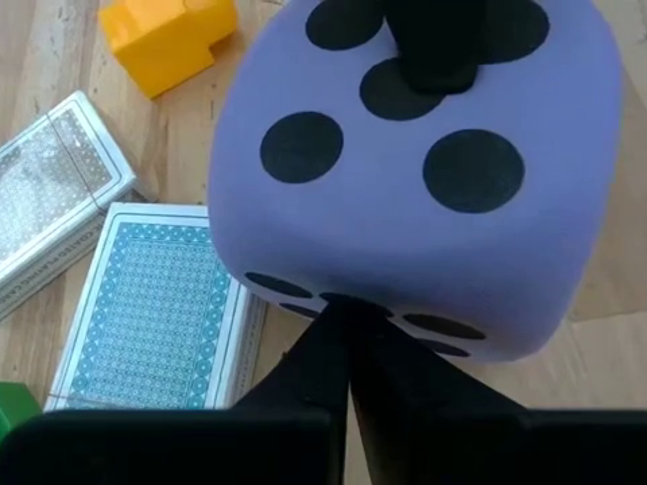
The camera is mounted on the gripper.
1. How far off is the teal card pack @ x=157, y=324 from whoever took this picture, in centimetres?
14.4 centimetres
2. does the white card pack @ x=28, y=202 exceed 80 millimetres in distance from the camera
Yes
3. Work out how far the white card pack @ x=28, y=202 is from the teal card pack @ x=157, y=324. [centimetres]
8.7 centimetres
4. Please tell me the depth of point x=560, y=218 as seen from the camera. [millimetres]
77 millimetres
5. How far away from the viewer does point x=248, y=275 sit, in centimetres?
10.0 centimetres
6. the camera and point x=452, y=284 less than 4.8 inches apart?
Yes
